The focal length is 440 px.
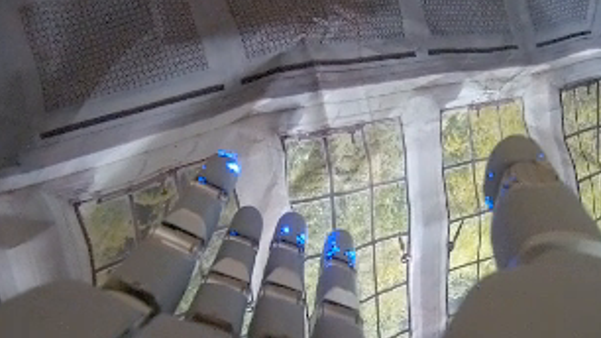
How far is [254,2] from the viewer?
1.703 ft

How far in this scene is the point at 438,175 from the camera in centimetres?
57.8

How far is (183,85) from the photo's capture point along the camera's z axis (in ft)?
1.581

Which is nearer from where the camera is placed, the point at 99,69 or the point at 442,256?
the point at 99,69

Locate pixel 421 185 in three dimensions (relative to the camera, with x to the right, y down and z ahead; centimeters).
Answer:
(15.7, 2.2, 56.3)

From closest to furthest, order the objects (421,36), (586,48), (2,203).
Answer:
1. (2,203)
2. (421,36)
3. (586,48)

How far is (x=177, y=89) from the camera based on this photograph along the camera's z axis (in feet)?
1.577

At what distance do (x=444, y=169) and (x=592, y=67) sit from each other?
0.348 m

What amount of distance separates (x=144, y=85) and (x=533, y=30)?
1.854 ft

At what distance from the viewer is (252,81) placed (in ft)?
1.647

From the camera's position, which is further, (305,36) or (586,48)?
(586,48)

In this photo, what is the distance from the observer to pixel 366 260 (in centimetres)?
54.3

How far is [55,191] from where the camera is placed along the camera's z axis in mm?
462

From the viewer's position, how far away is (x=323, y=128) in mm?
509

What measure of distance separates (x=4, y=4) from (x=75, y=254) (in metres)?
0.234

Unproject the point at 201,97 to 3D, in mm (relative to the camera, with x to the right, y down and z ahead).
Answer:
(-105, -67, 488)

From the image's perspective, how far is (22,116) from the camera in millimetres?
459

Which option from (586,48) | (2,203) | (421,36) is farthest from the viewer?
(586,48)

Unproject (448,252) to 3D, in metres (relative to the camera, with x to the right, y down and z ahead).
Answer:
(0.208, 0.110, 0.594)

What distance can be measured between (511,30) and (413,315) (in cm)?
40.9

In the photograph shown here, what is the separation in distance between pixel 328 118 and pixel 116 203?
0.246 m

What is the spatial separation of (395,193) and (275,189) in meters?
0.160
